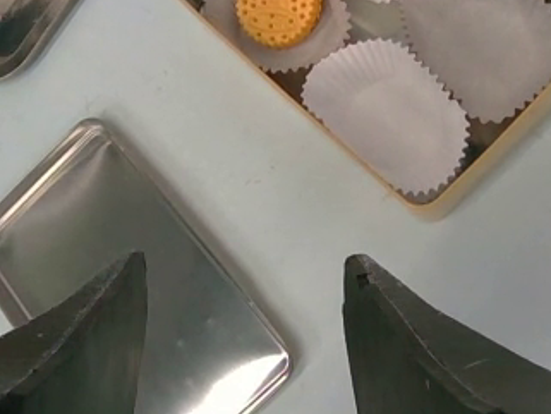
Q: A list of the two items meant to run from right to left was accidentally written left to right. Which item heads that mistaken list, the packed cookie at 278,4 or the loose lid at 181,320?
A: the loose lid
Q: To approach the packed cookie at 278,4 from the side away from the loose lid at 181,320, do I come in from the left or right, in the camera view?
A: right
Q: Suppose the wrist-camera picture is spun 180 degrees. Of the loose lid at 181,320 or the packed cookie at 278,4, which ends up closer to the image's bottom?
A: the packed cookie
